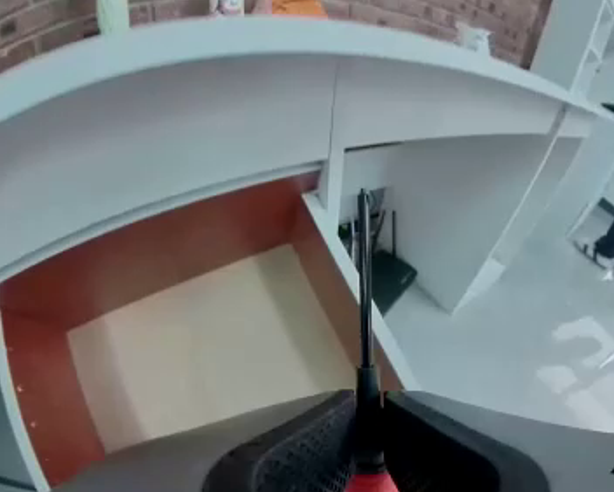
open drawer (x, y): (x=189, y=341)
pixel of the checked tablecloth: not in frame
